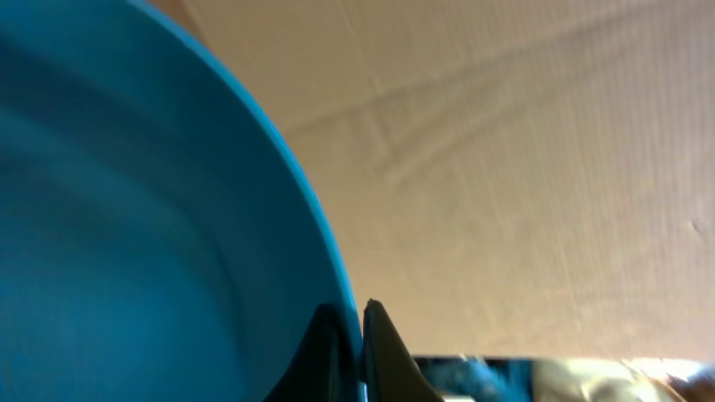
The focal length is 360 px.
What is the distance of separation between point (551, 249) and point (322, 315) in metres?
0.365

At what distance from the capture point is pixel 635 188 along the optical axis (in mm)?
317

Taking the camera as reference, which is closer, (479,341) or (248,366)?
(248,366)

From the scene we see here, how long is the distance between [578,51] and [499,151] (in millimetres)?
101

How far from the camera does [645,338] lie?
400mm

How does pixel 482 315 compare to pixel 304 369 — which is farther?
pixel 482 315

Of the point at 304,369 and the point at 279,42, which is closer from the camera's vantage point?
the point at 304,369

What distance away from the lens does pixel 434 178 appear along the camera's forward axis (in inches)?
15.20

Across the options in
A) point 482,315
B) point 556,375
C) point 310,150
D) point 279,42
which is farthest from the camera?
point 556,375

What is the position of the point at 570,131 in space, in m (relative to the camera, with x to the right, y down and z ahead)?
(0.188, -0.059, 0.313)

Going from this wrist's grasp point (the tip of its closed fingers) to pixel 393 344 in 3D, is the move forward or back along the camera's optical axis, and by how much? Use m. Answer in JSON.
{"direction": "back", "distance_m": 0.021}

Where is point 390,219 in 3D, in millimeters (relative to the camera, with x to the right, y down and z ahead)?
(44, 24, 439)

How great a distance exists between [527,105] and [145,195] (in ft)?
0.988

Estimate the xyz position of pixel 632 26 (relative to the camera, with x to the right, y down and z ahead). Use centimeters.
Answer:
(20.4, -12.6, 26.2)

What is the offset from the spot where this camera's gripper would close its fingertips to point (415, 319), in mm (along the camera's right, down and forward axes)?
(88, 140, 430)

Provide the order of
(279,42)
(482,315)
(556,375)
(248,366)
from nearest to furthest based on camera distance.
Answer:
(248,366) < (279,42) < (482,315) < (556,375)

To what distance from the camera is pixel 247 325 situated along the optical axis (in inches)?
5.66

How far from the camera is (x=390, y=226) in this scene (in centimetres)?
44.4

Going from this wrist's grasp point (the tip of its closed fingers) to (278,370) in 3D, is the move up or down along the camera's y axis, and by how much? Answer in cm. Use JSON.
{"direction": "down", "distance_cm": 3.1}

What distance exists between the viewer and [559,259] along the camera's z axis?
1.255 feet

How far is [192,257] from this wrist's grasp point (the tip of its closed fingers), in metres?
0.086

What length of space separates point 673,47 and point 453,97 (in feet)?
0.521

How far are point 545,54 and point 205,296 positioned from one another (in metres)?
0.303

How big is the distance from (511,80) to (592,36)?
6.4 centimetres

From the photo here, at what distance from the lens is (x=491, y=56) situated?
30.6 cm

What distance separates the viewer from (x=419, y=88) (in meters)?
0.343

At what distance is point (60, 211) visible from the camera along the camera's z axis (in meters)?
0.147
